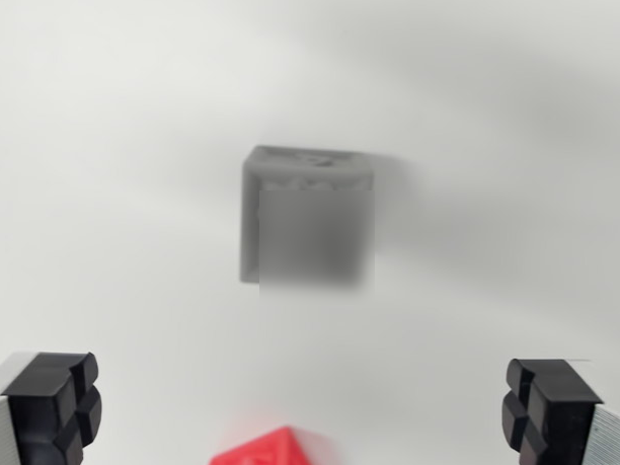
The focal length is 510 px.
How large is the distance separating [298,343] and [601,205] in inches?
7.00

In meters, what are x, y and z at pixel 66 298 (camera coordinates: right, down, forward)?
(-0.134, 0.036, 0.286)

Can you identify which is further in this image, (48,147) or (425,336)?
(425,336)

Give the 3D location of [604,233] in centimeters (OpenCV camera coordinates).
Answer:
(15.6, 0.1, 27.2)

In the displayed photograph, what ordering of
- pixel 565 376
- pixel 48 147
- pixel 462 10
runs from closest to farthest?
pixel 565 376, pixel 462 10, pixel 48 147

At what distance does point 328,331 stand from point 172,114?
0.14 meters

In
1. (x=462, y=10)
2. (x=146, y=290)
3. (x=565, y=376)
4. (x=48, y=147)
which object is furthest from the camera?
(x=146, y=290)

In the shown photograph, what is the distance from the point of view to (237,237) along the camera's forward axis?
27.5 cm

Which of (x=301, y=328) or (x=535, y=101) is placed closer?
(x=535, y=101)

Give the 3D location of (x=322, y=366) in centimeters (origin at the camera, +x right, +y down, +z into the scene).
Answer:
(0.7, 7.7, 29.6)

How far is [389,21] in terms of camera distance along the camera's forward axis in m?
0.24

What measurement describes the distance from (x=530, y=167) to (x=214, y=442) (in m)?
0.24

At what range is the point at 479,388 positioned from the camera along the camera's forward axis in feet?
0.98

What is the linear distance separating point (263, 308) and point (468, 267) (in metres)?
0.11

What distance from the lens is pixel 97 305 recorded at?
287mm

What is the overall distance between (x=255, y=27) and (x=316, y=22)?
2.9 cm

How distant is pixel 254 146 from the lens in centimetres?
26.1

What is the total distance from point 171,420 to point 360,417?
11.2 cm

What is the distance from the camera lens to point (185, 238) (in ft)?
0.90

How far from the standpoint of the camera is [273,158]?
0.24m

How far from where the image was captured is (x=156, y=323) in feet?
0.95

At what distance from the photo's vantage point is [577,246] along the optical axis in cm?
27.5
